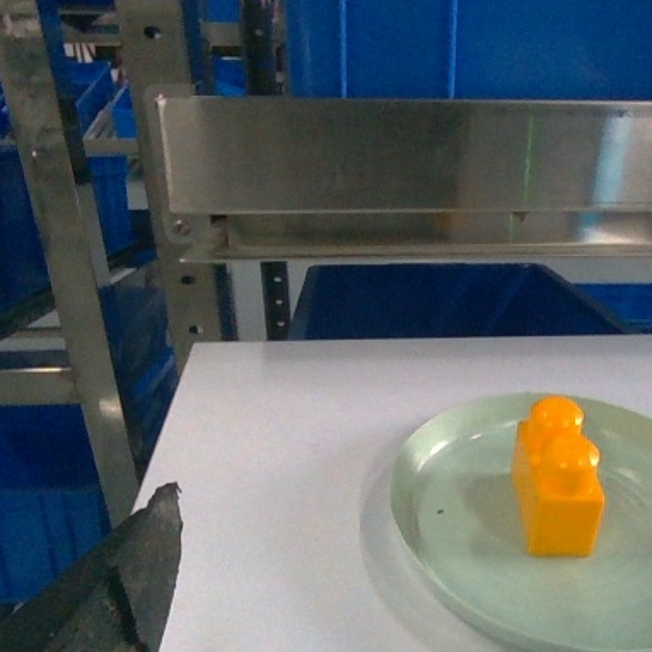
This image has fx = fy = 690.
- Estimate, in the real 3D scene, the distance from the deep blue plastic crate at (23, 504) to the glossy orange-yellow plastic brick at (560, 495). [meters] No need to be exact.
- around 0.73 meters
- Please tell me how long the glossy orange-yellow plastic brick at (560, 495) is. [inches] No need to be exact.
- around 3 inches
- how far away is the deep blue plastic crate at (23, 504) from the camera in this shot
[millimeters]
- around 824 millimeters
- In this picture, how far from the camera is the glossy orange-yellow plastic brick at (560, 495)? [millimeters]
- around 314 millimeters
